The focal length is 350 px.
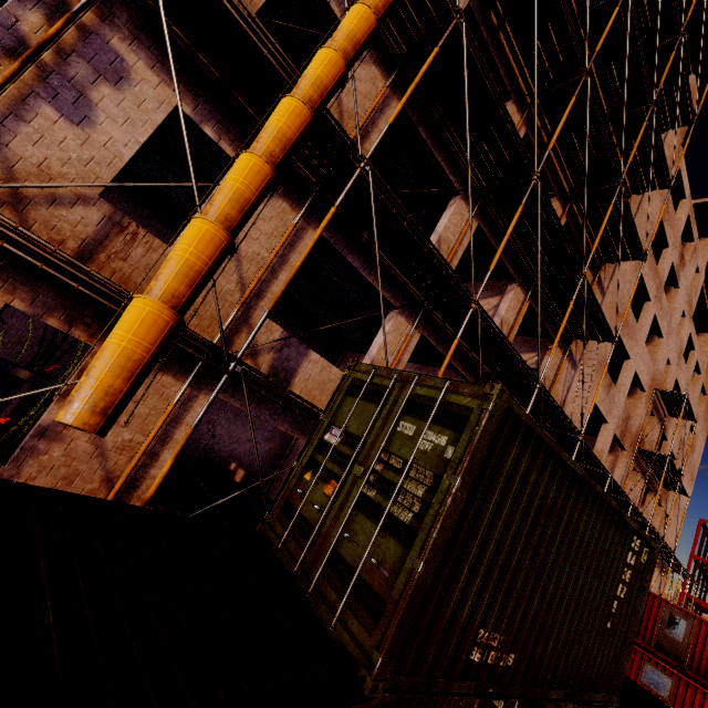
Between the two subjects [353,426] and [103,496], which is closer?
[353,426]

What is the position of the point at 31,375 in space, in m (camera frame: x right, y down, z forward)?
(-5.03, 0.34, 5.52)

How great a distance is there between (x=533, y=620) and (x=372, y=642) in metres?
2.35

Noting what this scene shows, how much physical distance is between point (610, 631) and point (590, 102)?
13279 millimetres

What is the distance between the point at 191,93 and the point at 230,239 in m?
4.19

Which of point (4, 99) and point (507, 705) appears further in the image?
point (507, 705)

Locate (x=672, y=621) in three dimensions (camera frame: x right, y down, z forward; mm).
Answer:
(15877, 13337, 17672)

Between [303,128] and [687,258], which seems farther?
[687,258]

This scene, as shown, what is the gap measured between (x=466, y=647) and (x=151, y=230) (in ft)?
47.1

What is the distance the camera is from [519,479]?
352cm

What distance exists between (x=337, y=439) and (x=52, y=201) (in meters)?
5.28

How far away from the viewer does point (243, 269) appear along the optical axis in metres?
6.75

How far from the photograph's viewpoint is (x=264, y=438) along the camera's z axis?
16.0 metres

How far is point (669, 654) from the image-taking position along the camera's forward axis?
17172 millimetres

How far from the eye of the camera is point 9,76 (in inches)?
178

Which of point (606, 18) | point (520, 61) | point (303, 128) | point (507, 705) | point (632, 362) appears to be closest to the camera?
point (303, 128)

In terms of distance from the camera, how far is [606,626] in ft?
17.2

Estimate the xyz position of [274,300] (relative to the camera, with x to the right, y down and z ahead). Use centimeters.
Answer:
(-119, -81, 533)

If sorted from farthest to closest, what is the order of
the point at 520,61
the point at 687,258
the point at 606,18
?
1. the point at 687,258
2. the point at 606,18
3. the point at 520,61

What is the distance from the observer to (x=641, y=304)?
22.0 m

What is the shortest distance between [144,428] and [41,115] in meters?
4.78

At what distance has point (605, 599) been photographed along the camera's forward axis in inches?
200

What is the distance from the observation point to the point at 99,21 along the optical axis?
5152 millimetres
